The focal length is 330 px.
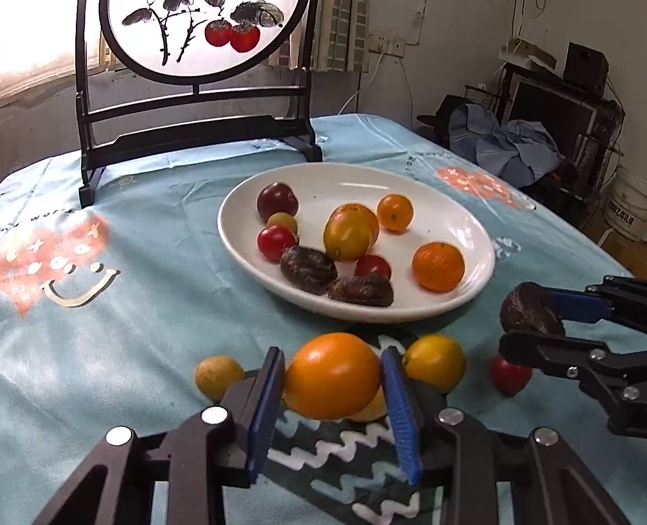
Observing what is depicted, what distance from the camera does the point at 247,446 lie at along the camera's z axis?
2.77 inches

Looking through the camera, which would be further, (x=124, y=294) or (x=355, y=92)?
(x=355, y=92)

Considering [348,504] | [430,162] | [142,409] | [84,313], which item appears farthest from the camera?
[430,162]

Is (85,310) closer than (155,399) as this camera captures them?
No

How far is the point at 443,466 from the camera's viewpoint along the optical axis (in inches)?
2.48

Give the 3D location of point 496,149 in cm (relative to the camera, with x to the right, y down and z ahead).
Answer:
(60.7, -40.6, 98.8)

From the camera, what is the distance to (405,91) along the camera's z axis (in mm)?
1238

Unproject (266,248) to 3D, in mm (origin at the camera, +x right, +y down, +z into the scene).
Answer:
(-46, -11, 259)

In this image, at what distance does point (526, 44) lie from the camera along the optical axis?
3.232 feet

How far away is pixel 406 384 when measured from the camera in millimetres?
94

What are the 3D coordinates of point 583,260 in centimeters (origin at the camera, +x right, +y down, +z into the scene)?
(34.4, -0.5, 33.2)

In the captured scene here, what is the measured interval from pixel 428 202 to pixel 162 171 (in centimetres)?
36.1

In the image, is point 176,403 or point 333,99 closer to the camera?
point 176,403

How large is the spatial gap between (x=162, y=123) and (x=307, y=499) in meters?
1.086

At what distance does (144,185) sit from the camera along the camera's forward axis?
0.370 meters

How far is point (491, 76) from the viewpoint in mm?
1342

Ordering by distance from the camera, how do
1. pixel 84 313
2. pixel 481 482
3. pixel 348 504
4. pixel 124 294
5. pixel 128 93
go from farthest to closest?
pixel 128 93, pixel 124 294, pixel 84 313, pixel 348 504, pixel 481 482

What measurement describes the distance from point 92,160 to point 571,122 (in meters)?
1.606

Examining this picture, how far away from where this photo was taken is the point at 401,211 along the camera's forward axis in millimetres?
313

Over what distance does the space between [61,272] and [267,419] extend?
27.3 cm

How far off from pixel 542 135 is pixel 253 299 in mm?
1387

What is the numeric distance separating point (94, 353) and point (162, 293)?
75 millimetres

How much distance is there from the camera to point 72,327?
0.623 feet
